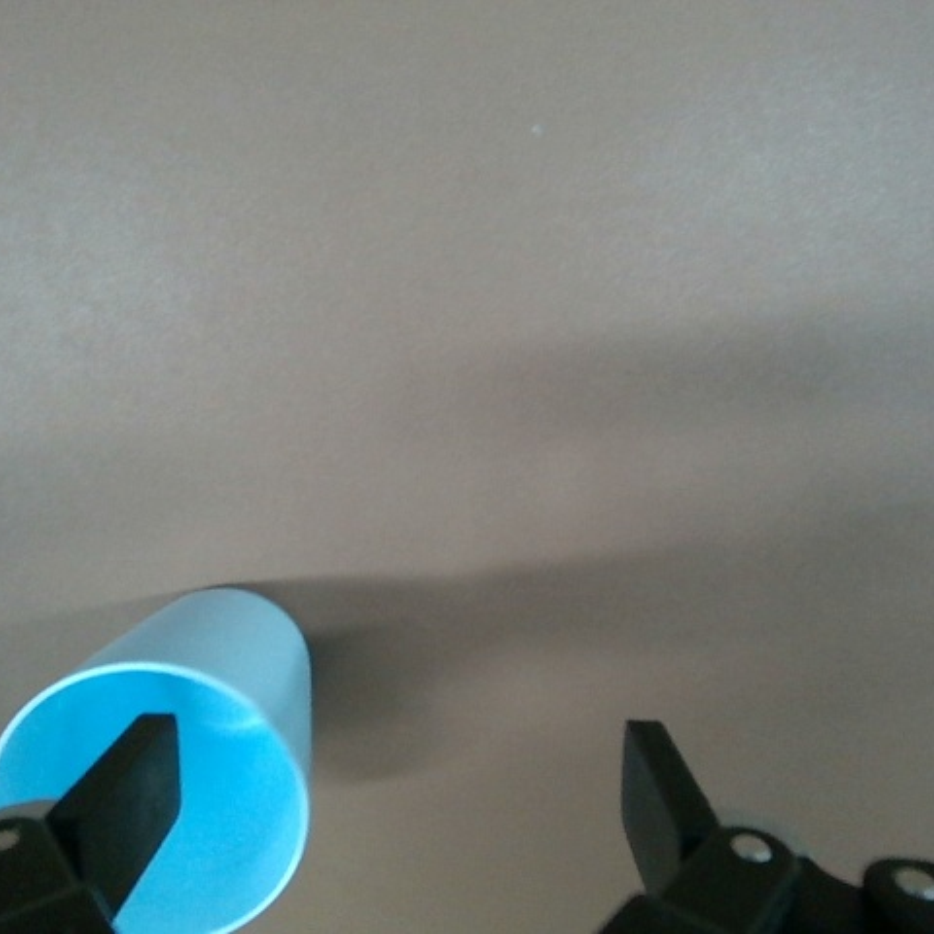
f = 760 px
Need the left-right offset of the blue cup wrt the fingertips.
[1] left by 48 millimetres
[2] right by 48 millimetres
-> 1
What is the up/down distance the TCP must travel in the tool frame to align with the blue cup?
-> Up by 14 millimetres
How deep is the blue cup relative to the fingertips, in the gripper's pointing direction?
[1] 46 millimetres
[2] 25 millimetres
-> 2
